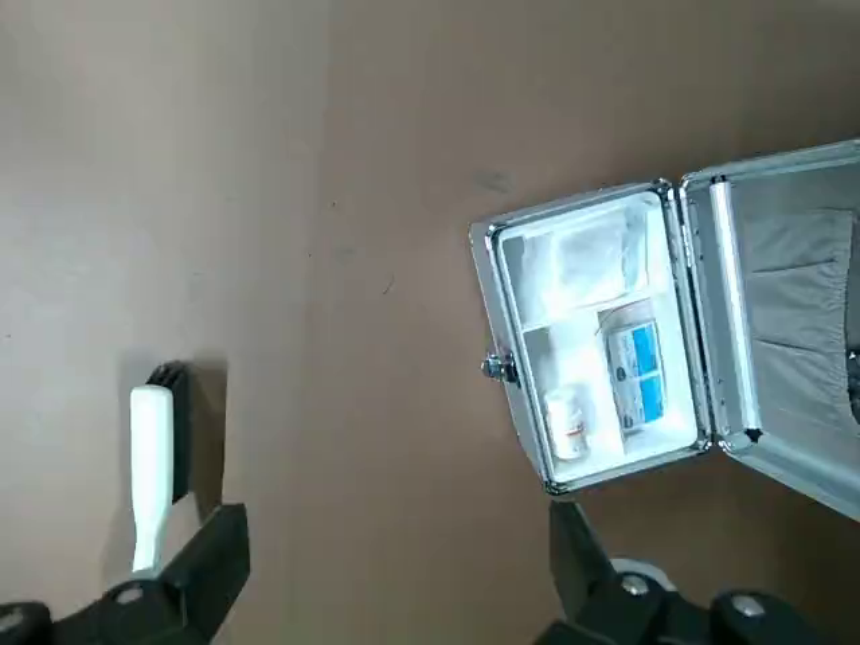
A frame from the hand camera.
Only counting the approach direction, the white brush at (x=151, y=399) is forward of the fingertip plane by 0.330 m.
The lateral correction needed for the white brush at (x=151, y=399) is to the left.
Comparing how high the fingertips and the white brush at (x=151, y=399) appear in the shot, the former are lower.
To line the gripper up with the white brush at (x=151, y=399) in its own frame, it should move 0.259 m to the left and 0.055 m down.
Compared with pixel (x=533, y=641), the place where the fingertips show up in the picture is higher.
